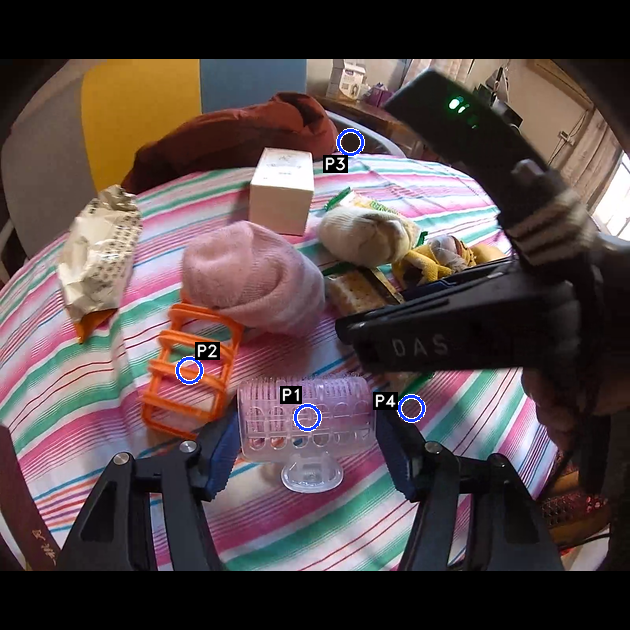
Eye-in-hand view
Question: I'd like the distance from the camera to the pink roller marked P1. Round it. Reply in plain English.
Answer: About 11 centimetres.

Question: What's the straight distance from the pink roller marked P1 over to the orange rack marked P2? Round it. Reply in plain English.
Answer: Estimated: 7 centimetres.

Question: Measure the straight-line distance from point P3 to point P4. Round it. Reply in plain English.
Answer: It comes to 69 centimetres.

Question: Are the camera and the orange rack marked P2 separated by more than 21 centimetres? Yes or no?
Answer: no

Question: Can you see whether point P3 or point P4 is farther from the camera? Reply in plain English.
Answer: That's point P3.

